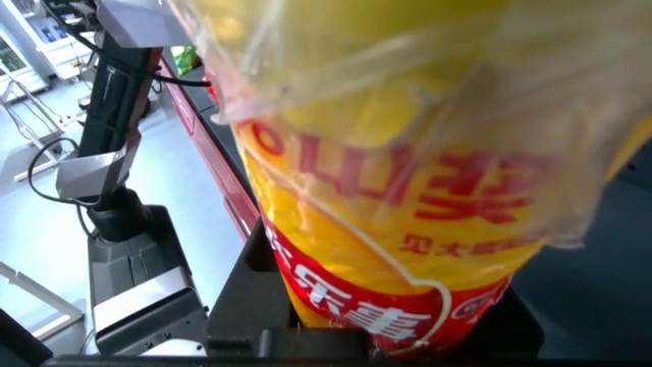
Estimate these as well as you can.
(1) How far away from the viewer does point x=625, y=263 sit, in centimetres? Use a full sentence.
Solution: Looking through the camera, point x=625, y=263 is about 25 cm away.
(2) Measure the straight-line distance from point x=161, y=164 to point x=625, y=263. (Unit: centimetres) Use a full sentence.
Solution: The vector from point x=161, y=164 to point x=625, y=263 has a length of 246 cm.
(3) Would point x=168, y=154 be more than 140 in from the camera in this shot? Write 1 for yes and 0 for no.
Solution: 0
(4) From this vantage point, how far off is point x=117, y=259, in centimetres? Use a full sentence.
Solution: Looking through the camera, point x=117, y=259 is about 54 cm away.
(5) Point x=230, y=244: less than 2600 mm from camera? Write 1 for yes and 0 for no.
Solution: 1
